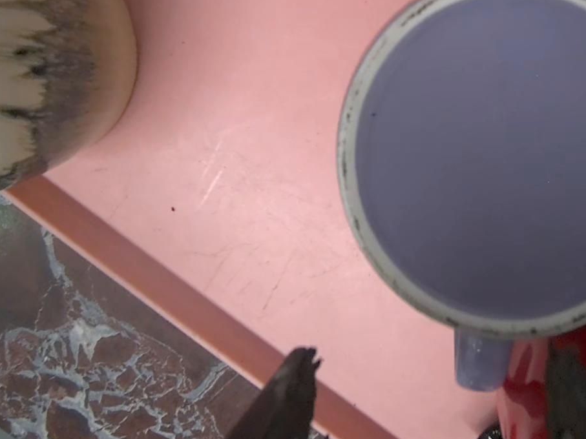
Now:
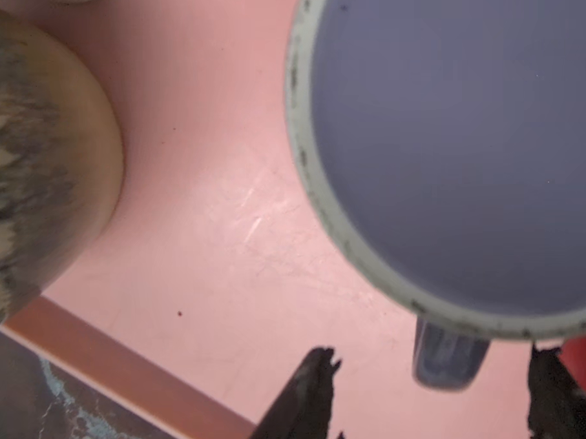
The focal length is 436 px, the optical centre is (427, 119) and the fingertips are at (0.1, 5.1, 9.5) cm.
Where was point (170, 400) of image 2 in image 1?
[162, 286]
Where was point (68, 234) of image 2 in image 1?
[86, 109]
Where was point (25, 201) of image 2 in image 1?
[56, 65]
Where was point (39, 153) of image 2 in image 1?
[71, 30]
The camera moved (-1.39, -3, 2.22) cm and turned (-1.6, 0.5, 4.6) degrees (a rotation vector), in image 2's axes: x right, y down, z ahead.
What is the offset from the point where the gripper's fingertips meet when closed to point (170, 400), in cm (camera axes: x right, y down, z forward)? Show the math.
In image 1: (162, 286)
Lens distortion: small
With the camera's turn undone = (162, 286) rotated by (1.6, -0.5, -4.6) degrees = (173, 294)
Parallax in y = 294 − 400 = -106 px
Pixels from centre = 294 − 119 = 175 px
Depth = (focal length × move down − pixels from centre × move ahead) / parallax = (436 × (-3) − 175 × 2.22) / (-106) = (-1308 − 388.5) / (-106) = -1696.5 / (-106) = 16.0 cm
Right of the camera ≈ -9.4 cm
Down from the camera ≈ 9.6 cm
Offset = (right, down, depth) − fingertips = (-9.4, 9.6, 16.0) − (0.1, 5.1, 9.5) = (-9.5, 4.5, 6.5) cm
Between the fingers? no
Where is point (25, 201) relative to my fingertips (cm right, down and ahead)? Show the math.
In image 1: (56, 65)
Lens distortion: small
With the camera's turn undone = (56, 65) rotated by (1.6, -0.5, -4.6) degrees = (45, 83)
Parallax in y = 83 − 201 = -118 px
Pixels from centre = 83 − 119 = -36 px
Depth = (focal length × move down − pixels from centre × move ahead) / parallax = (436 × (-3) − (-36) × 2.22) / (-118) = (-1308 − (-79.92)) / (-118) = -1228.08 / (-118) = 10.4 cm
Right of the camera ≈ -9.6 cm
Down from the camera ≈ 1.8 cm
Offset = (right, down, depth) − fingertips = (-9.6, 1.8, 10.4) − (0.1, 5.1, 9.5) = (-9.7, -3.3, 0.9) cm
Between the fingers? no
